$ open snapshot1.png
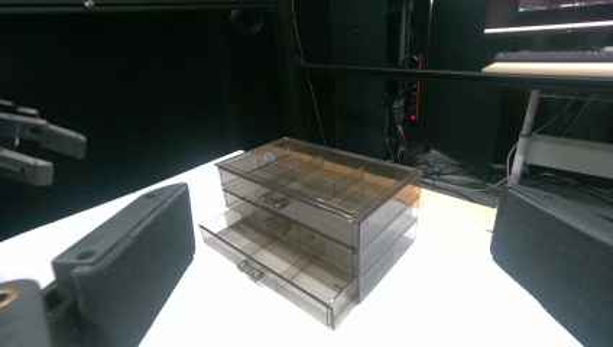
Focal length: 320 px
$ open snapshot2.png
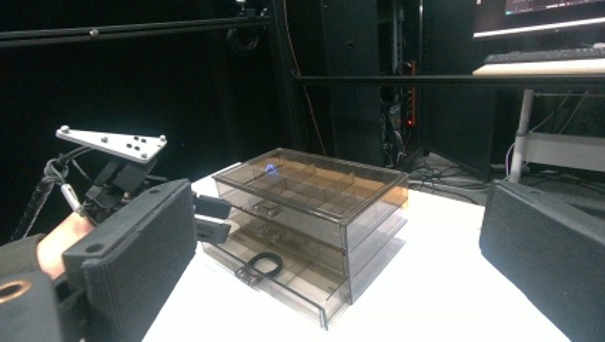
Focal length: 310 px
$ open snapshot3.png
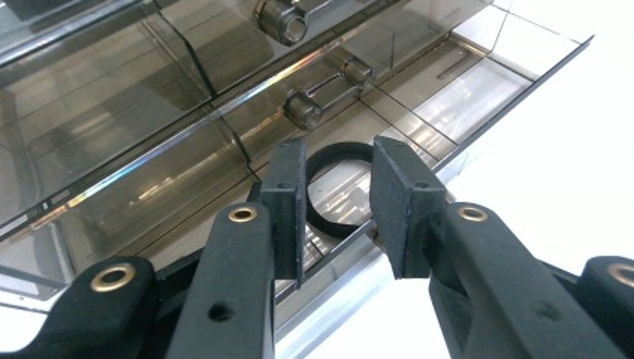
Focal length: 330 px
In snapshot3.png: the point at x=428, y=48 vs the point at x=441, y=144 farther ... the point at x=428, y=48
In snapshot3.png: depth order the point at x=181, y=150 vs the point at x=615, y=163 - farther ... the point at x=615, y=163
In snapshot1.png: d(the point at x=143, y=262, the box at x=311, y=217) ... 0.27 m
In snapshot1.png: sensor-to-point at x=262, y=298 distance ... 0.34 m
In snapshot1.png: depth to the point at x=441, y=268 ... 0.37 m
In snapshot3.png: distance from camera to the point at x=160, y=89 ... 0.08 m
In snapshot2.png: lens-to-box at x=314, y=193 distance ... 0.41 m
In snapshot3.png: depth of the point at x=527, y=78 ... 0.18 m
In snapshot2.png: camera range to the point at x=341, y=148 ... 1.52 m
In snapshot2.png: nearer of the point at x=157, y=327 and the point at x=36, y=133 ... the point at x=157, y=327
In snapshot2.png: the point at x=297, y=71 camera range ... 1.47 m
